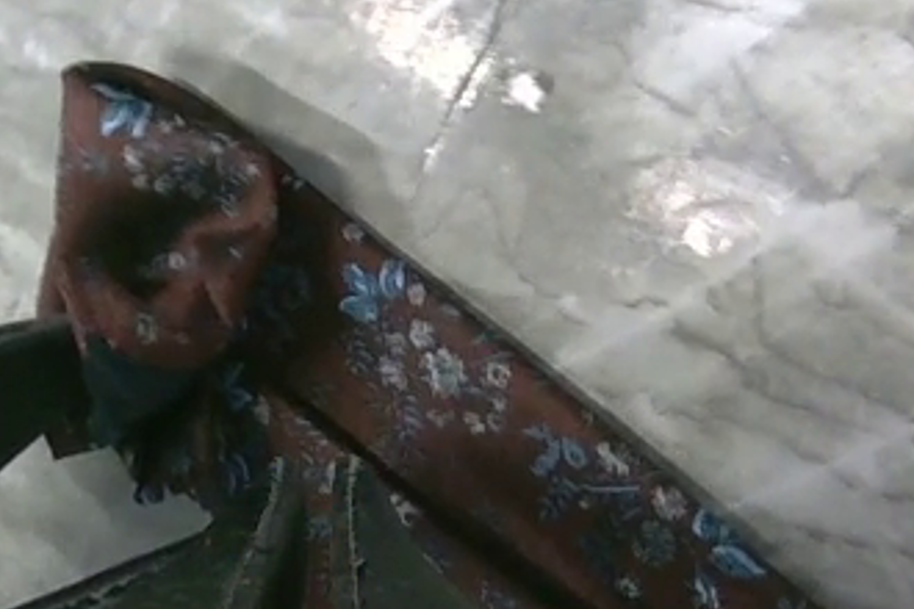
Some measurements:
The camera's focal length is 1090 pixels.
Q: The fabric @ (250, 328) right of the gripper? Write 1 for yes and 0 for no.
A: 0
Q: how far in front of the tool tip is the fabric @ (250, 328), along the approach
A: That'd be 4.0 centimeters.
